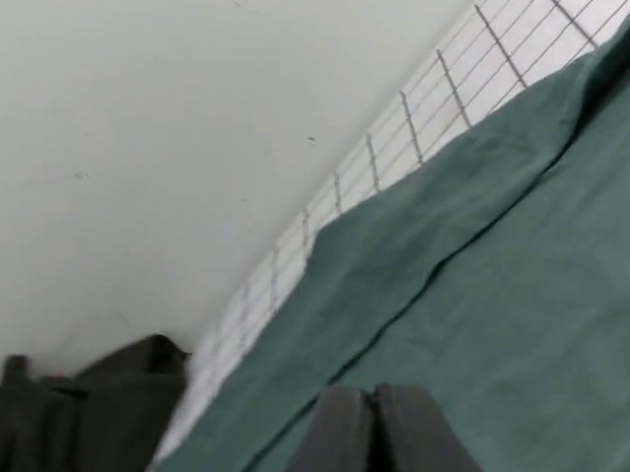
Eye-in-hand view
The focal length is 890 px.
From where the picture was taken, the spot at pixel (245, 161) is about 82 centimetres away.
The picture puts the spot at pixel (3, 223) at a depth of 84 centimetres.
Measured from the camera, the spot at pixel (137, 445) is 83 centimetres away.
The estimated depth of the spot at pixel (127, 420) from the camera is 84 centimetres.
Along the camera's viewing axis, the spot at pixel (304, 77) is 78 centimetres out.
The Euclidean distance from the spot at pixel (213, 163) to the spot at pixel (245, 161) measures 3 centimetres.
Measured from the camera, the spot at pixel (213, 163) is 82 centimetres away.
